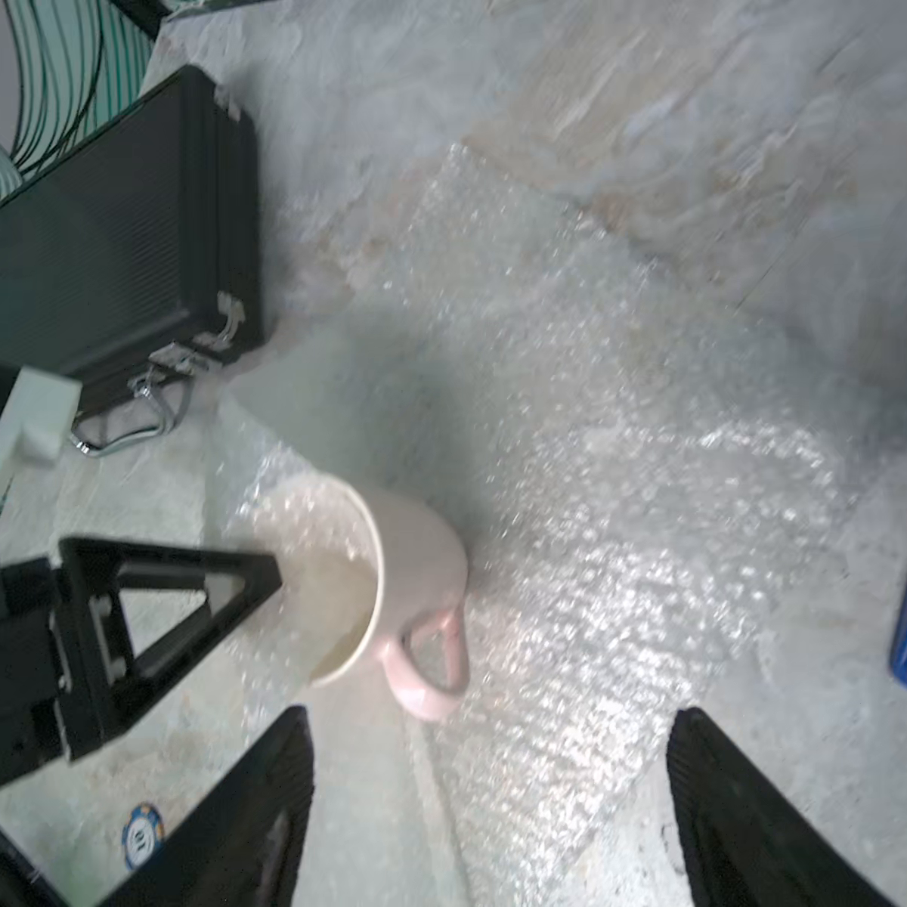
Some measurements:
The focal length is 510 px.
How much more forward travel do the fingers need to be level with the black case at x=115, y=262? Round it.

34 cm

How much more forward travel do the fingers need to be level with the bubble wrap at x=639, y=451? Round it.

18 cm

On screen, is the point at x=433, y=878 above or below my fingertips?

below

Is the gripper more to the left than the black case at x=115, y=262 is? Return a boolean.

false

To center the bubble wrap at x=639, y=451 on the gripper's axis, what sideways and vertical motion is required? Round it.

right 8 cm, down 3 cm

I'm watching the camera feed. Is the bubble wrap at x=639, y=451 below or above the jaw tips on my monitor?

above

